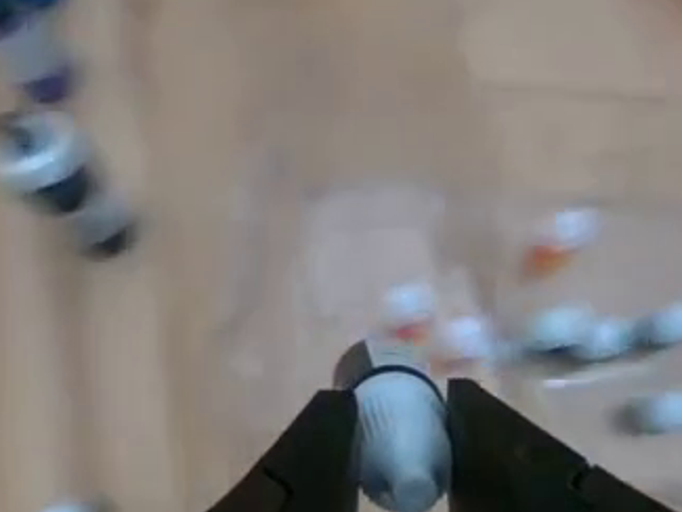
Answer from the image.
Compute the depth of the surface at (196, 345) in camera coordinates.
It's 35 centimetres away.
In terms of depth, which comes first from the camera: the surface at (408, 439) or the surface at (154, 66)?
The surface at (408, 439) is nearer the lens.
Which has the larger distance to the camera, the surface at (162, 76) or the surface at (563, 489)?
The surface at (162, 76), I'd say.
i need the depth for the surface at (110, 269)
36 centimetres or so.
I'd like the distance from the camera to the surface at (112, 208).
I'd estimate 34 centimetres.
